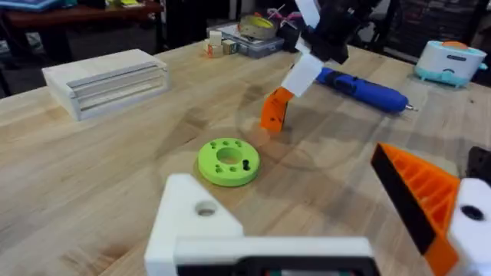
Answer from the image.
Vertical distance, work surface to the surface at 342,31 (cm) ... 18.6
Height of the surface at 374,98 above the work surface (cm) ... 2.2
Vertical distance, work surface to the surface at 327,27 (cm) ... 18.9
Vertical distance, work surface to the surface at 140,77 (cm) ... 3.3
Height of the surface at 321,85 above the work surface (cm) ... 0.0
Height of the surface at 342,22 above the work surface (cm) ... 19.8
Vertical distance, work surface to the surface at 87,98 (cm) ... 2.3
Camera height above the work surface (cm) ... 28.1
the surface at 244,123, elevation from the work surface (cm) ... 0.0
